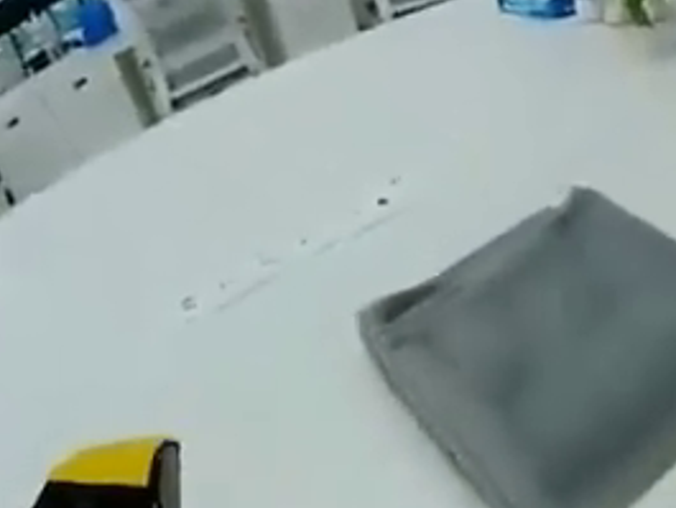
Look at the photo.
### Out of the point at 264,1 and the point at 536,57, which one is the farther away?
The more distant is the point at 264,1.

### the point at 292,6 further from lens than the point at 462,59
Yes.

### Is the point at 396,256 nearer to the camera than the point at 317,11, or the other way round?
The closer one is the point at 396,256.

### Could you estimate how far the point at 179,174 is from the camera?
29.0 inches from the camera.

